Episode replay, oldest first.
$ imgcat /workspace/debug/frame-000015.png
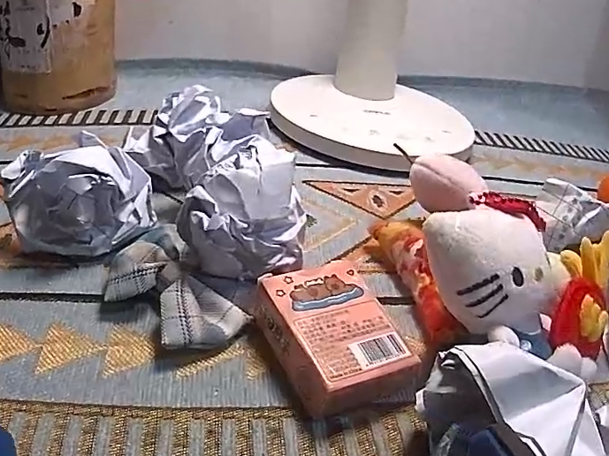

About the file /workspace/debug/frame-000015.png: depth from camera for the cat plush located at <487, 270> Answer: The estimated depth of the cat plush located at <487, 270> from the camera is 175 millimeters.
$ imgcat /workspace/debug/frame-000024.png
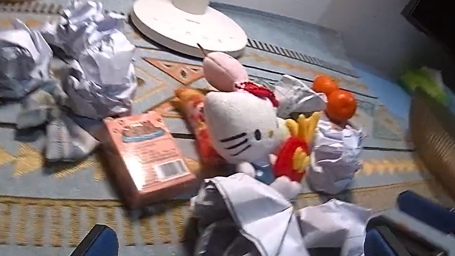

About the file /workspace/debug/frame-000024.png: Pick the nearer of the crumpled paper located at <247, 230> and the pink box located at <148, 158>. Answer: Between the crumpled paper located at <247, 230> and the pink box located at <148, 158>, the one closer to the camera is the crumpled paper.
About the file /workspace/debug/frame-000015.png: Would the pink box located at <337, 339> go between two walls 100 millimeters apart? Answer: yes
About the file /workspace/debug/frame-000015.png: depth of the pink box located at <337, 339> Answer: The depth of the pink box located at <337, 339> is 190 millimeters.
